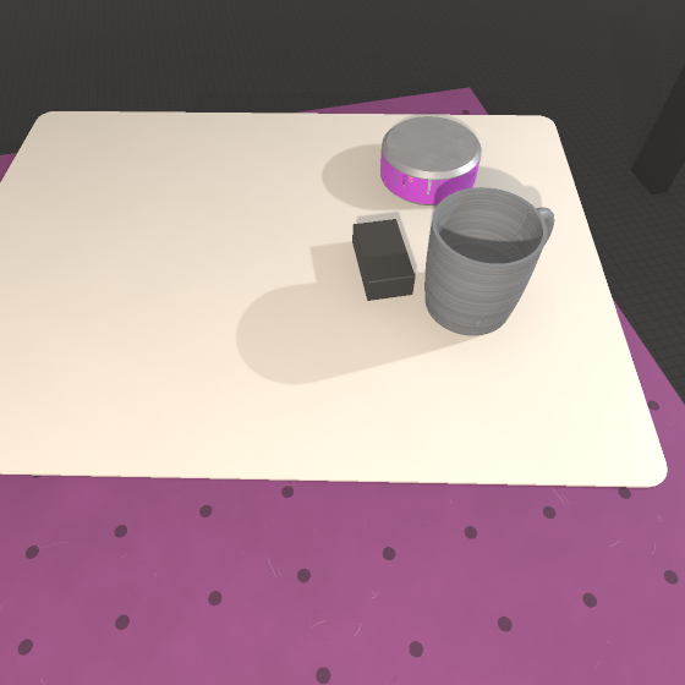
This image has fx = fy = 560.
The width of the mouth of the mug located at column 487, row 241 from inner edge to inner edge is 7 centimetres.
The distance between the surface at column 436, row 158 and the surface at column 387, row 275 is 13 centimetres.
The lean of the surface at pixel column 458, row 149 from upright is 90°.
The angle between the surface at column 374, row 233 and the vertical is 90°.
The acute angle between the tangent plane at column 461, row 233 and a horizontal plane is 87°.
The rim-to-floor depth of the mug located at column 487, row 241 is 7 centimetres.
